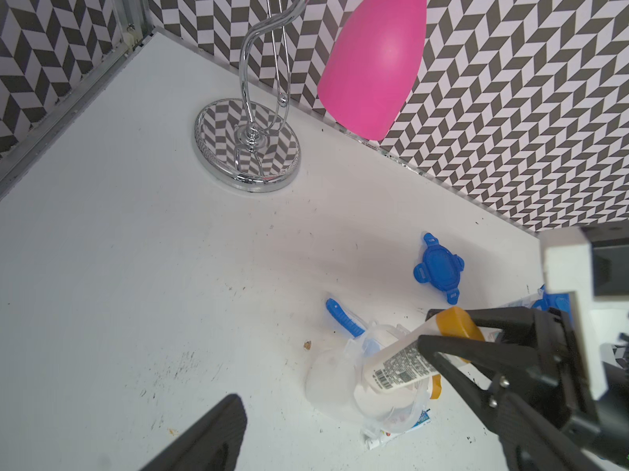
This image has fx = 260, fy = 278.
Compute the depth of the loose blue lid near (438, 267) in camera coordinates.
It's 454 mm away.

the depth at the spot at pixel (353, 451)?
It's 303 mm away.

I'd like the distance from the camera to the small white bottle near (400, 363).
I'd say 209 mm.

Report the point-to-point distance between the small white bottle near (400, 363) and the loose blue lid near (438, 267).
Best guess: 294 mm.

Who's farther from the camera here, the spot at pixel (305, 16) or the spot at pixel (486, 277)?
The spot at pixel (486, 277) is further.

